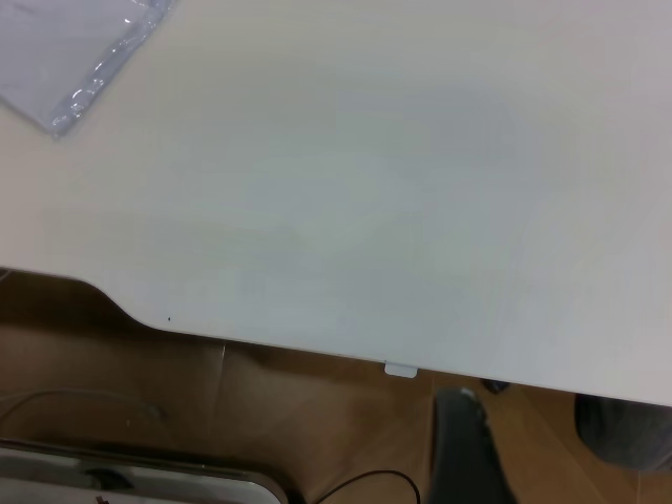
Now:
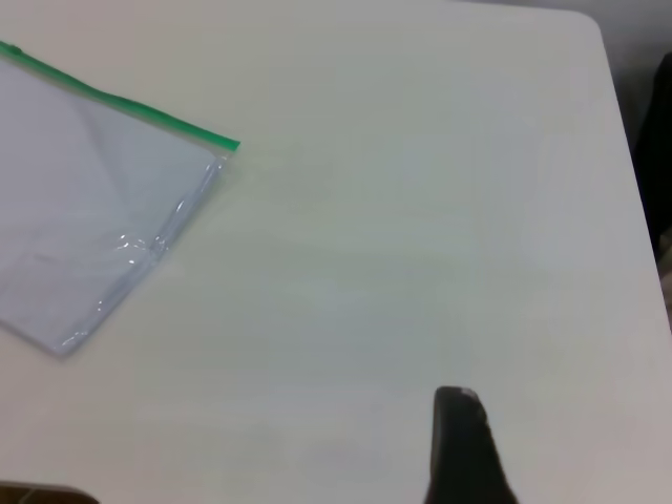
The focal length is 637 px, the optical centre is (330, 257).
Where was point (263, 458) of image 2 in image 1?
[279, 262]
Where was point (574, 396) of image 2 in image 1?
[625, 218]
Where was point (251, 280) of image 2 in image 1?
[271, 57]
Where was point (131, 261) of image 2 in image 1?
[127, 21]
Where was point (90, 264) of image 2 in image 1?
[80, 21]
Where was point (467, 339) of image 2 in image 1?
[517, 146]
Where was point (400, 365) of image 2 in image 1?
[436, 172]
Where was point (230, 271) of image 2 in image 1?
[246, 42]
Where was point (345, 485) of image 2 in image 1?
[364, 295]
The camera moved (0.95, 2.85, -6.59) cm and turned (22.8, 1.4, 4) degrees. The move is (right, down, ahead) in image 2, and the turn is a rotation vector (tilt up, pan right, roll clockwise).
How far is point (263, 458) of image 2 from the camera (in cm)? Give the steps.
In image 1: (279, 262)
Lens distortion: small
Without the rotation = (279, 262) rotated by (-22.8, -1.4, -4) degrees = (268, 535)
Parallax in y = 535 − 458 = 77 px
Pixels from centre = 535 − 257 = 278 px
Depth = (focal length × move down − pixels from centre × move ahead) ÷ parallax = (637 × 2.85 − 278 × (-6.59)) ÷ 77 = (1815.45 − (-1832.02)) ÷ 77 = 3647.47 ÷ 77 = 47.4 cm
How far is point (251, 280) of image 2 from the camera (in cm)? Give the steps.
In image 1: (271, 57)
Lens distortion: small
Without the rotation = (271, 57) rotated by (-22.8, -1.4, -4) degrees = (253, 321)
Parallax in y = 321 − 280 = 41 px
Pixels from centre = 321 − 257 = 64 px
Depth = (focal length × move down − pixels from centre × move ahead) ÷ parallax = (637 × 2.85 − 64 × (-6.59)) ÷ 41 = (1815.45 − (-421.76)) ÷ 41 = 2237.21 ÷ 41 = 54.6 cm
